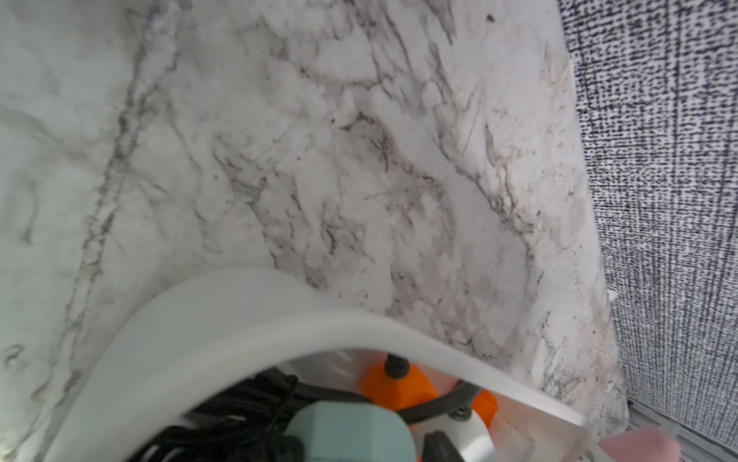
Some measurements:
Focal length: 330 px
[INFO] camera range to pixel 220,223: 10 cm
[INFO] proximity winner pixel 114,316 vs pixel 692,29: Pixel 114,316
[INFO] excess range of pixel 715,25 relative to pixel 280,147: 6 cm
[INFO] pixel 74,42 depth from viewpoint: 7 cm
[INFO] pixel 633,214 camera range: 27 cm
